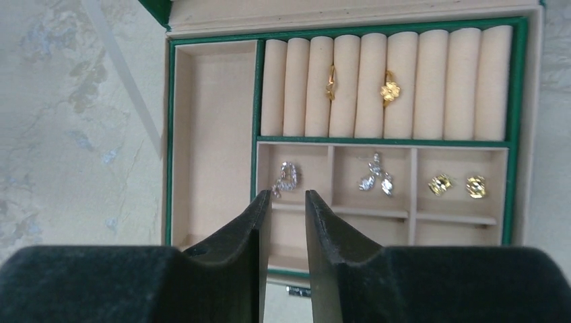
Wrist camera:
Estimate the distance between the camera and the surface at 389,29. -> Around 0.168 m
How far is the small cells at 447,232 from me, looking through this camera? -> Around 0.179 m
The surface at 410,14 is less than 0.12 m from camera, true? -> No
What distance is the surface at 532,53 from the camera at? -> Around 0.149 m
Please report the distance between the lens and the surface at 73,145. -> Around 0.303 m
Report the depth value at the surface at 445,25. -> Around 0.160 m
